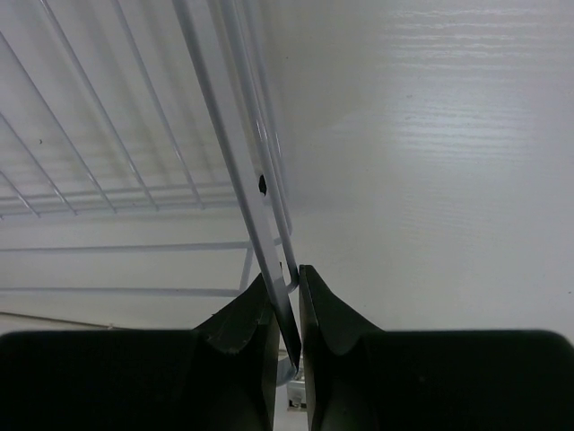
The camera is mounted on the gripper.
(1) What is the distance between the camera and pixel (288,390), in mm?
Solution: 328 mm.
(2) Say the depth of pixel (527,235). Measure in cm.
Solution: 20.8 cm.
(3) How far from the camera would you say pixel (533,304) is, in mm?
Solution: 245 mm.
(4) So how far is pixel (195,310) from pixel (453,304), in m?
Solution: 0.214 m.
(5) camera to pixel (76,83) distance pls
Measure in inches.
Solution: 7.4 in.
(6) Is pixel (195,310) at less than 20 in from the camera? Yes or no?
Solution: Yes.
